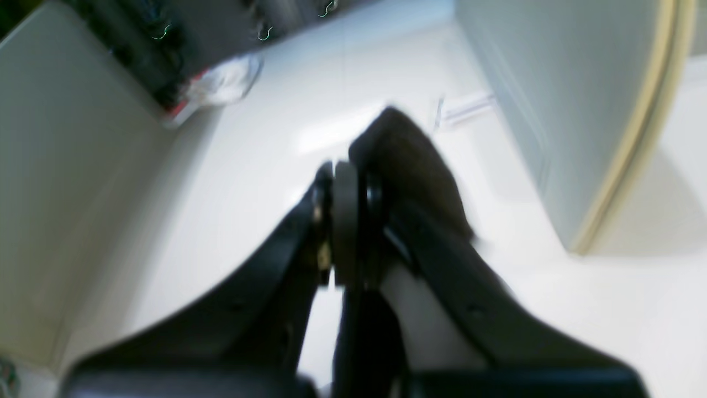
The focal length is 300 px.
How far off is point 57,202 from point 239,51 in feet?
2.22

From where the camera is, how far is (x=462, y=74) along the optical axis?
642 mm

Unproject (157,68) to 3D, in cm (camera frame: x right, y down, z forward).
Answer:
(-59.8, -39.6, 91.2)

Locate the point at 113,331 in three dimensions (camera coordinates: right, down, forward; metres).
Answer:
(-0.441, 0.243, 0.549)

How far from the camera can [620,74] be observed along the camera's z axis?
0.730 ft

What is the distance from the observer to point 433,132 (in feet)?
1.87

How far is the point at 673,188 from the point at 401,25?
0.72 metres

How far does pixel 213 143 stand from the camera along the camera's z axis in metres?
0.82

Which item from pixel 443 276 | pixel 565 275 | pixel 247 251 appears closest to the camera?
pixel 443 276

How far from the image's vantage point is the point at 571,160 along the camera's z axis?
0.32 meters

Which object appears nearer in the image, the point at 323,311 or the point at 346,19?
the point at 323,311

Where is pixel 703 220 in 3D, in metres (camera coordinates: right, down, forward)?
(0.414, 0.025, 0.350)

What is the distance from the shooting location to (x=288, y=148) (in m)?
0.69

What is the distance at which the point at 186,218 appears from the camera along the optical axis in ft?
2.19

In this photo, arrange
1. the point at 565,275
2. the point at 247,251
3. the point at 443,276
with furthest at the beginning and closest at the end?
the point at 247,251, the point at 565,275, the point at 443,276

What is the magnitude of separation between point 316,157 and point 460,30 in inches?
18.93

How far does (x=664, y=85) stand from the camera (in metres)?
0.20

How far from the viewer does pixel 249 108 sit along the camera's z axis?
0.86 meters

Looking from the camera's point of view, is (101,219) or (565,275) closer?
(565,275)

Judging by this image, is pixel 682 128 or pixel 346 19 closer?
pixel 682 128

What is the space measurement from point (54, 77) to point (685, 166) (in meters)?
1.18

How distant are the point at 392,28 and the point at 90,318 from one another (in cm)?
99.0

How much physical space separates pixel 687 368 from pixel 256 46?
3.933 feet
